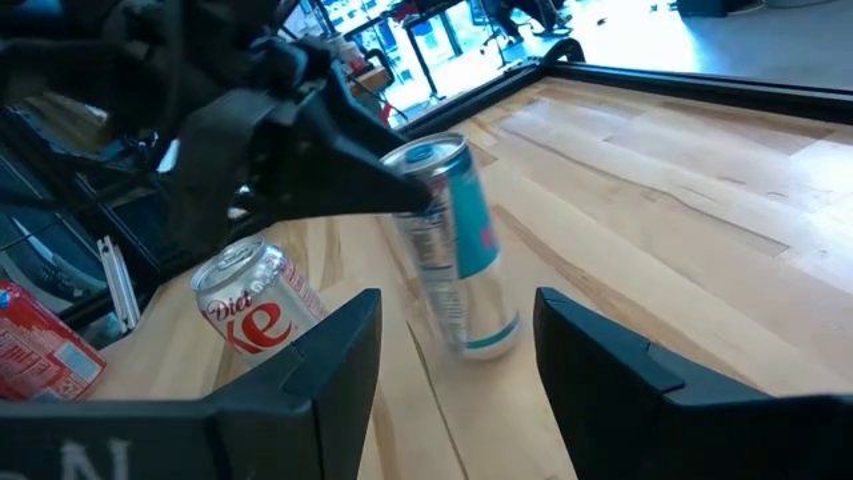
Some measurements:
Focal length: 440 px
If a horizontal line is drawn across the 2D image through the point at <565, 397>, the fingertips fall above it.
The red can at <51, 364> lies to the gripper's left.
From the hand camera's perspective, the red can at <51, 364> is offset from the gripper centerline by 17.1 cm down.
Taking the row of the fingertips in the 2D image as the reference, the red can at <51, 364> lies below it.
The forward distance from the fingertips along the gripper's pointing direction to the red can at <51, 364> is 20.6 cm.
